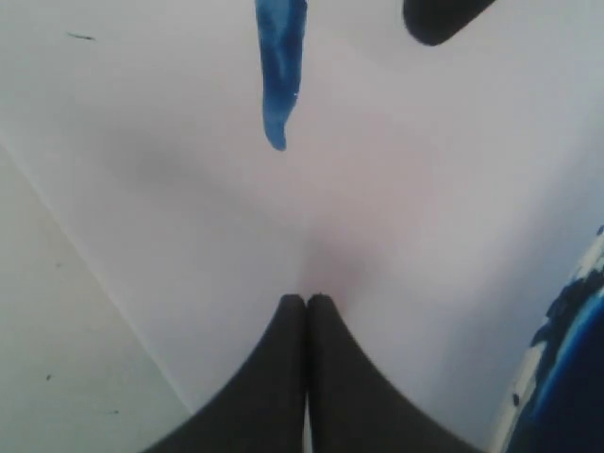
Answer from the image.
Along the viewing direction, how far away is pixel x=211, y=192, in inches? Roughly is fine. 5 in
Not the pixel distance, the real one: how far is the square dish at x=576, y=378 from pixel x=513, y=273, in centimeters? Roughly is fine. 3 cm
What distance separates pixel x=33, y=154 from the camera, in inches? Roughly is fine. 5 in
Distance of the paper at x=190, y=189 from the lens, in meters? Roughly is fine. 0.13 m
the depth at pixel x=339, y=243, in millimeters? 137 mm
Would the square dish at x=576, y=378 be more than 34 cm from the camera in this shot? no
